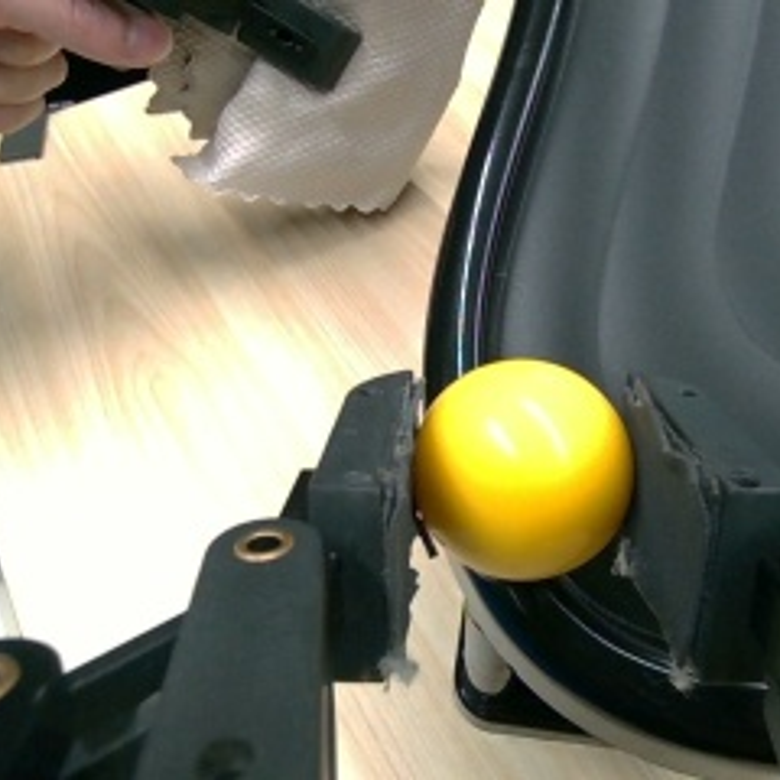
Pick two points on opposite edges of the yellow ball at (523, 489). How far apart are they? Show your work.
Real size ≈ 3.1 cm
Edges: (523, 362), (523, 580)
Apparent size = 580 - 362 = 218 px
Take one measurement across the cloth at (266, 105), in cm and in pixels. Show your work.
Real size ≈ 11.3 cm
Edges: (151, 105), (443, 105)
Apparent size = 443 - 151 = 292 px
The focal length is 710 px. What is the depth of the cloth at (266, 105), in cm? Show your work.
Distance from the camera = focal length * real size / apparent size = 710 * 11.3 / 292 = 27.5 cm
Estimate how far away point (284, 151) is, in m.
0.271
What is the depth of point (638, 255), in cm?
15.5
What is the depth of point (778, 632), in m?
0.073
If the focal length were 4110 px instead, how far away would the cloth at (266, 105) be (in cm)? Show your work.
Distance from the camera = focal length * real size / apparent size = 4110 * 11.3 / 292 = 159.1 cm
